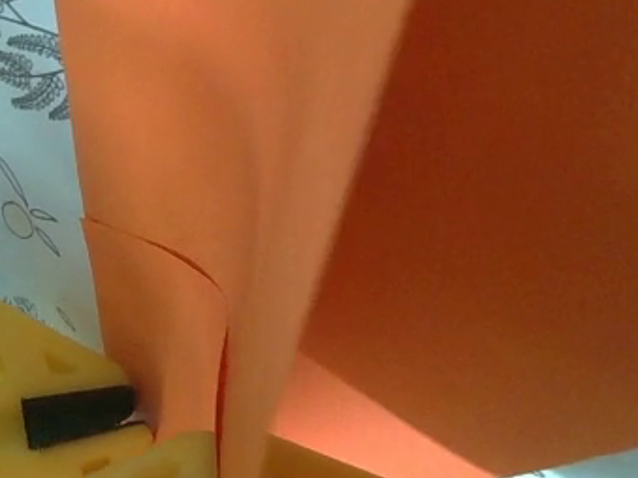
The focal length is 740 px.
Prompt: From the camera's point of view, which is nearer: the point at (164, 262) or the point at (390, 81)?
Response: the point at (390, 81)

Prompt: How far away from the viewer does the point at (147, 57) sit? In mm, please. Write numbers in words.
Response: ninety-nine millimetres

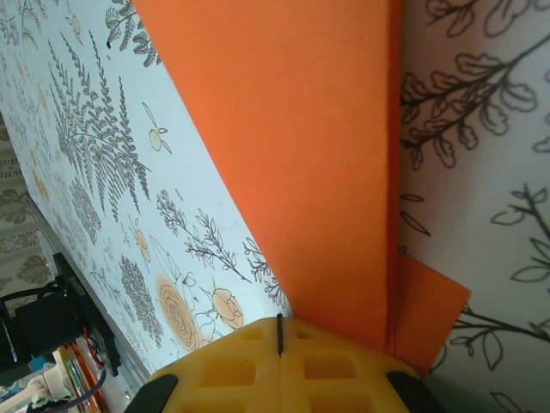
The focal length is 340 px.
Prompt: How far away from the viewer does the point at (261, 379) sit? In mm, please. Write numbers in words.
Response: sixty-one millimetres

